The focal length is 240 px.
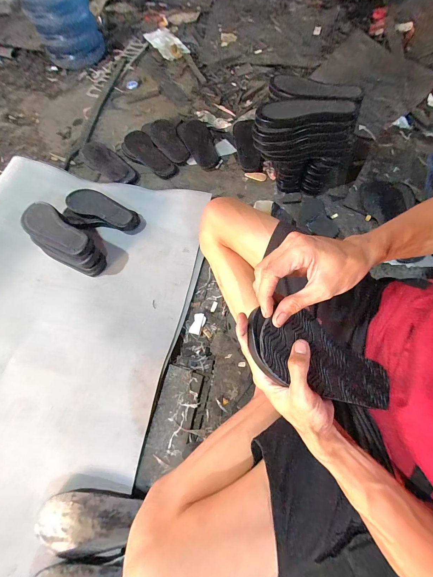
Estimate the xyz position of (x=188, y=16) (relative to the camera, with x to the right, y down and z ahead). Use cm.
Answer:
(-14.3, -144.6, 128.5)

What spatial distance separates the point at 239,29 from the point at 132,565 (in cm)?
182.0

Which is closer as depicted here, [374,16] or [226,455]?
[226,455]

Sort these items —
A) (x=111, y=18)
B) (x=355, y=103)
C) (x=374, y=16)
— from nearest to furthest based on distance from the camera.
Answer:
(x=355, y=103) → (x=374, y=16) → (x=111, y=18)

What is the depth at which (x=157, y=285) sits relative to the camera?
688 millimetres

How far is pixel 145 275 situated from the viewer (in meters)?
0.71

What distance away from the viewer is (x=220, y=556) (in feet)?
0.93

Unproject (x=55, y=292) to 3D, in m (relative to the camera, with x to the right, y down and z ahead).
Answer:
(-0.455, 0.010, 0.709)

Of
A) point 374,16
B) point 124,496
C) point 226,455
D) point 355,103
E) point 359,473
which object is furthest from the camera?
point 374,16

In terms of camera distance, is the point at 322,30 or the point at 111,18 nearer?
the point at 322,30

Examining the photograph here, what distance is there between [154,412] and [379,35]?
164.6cm

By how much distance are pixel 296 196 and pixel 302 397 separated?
67.0 centimetres

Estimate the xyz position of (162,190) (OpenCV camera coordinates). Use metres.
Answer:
(-0.173, -0.319, 0.799)

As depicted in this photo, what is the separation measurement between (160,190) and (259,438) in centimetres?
76.0

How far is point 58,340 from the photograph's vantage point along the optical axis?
637 millimetres

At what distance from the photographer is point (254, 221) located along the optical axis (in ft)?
1.61

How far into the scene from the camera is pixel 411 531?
0.25m

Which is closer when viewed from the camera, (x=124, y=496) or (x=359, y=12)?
(x=124, y=496)

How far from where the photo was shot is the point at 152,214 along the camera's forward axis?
2.519ft

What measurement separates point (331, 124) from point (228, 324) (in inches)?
22.20

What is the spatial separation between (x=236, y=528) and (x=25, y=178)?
3.386ft

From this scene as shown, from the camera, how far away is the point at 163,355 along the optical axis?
0.59m

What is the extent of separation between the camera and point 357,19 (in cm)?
103.3
